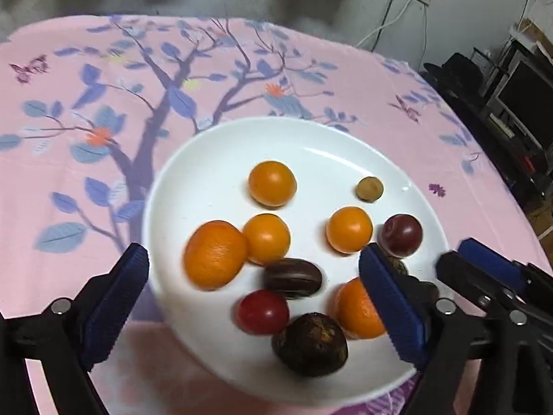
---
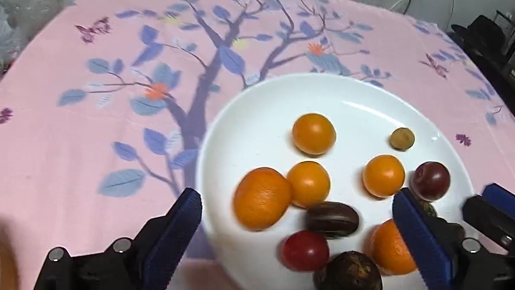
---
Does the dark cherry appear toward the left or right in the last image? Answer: right
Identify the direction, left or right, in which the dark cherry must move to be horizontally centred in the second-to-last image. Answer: left
